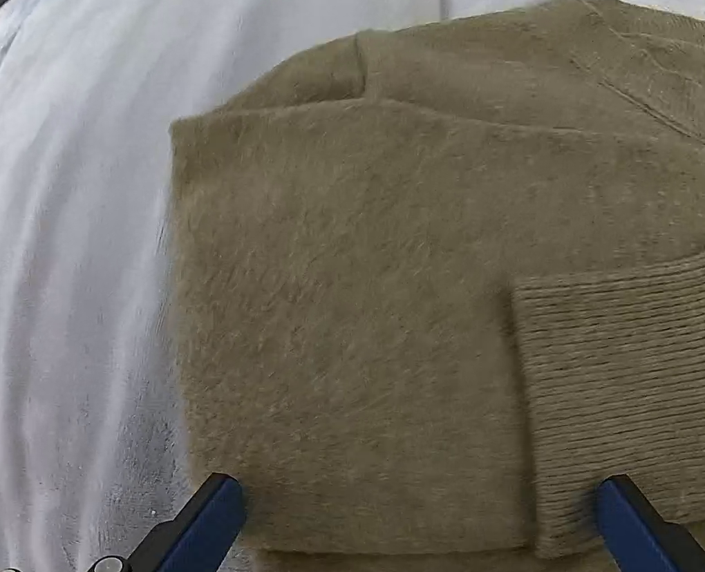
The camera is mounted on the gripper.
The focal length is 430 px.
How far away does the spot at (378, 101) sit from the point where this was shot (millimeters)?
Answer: 153
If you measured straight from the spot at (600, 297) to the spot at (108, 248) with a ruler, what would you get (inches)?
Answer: 7.7
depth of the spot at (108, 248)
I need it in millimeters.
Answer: 170
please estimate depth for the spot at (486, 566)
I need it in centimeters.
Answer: 10.4
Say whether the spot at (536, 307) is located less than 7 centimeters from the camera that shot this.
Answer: no
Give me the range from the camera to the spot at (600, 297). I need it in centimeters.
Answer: 12.0
